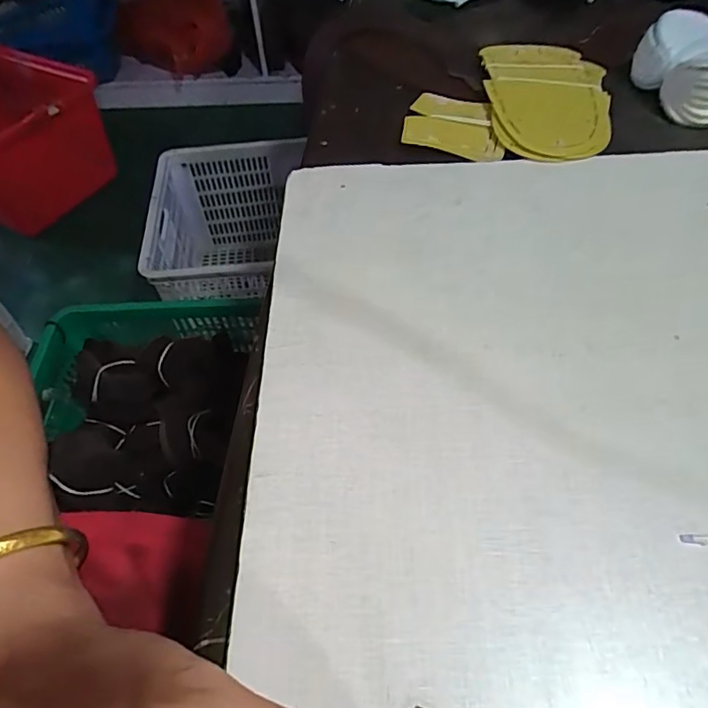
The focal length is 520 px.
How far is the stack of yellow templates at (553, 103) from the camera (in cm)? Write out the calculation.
Edges: (488, 99), (611, 99)
True span ~ 10.6 cm
Span in pixels = 611 - 488 = 123 px
Depth = focal length * true span / span in pixels = 520 * 10.6 / 123 = 44.8 cm
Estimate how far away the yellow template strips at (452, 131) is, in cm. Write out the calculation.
Edges: (401, 132), (504, 151)
True span ~ 8.7 cm
Span in pixels = sqrt((504 - 401)**2 + (151 - 132)**2) = 105 px
Depth = focal length * true span / span in pixels = 520 * 8.7 / 105 = 43.1 cm
